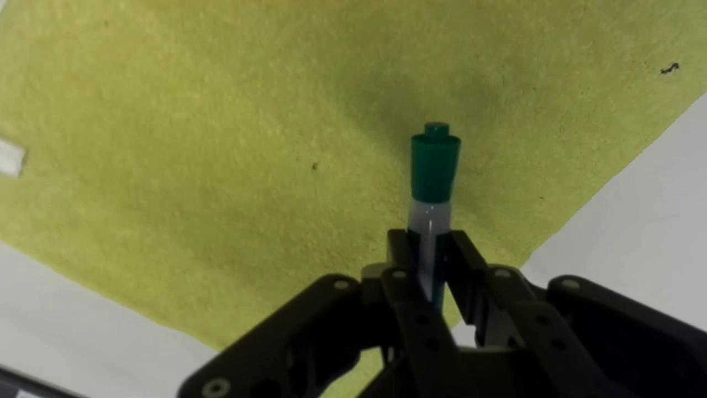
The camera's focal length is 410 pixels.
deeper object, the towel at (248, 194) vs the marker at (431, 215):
the towel
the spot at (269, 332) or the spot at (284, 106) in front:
the spot at (269, 332)
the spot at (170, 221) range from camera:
0.243 m
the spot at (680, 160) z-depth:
0.270 m
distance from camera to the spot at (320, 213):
0.253 m
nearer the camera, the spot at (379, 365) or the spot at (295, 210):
the spot at (295, 210)
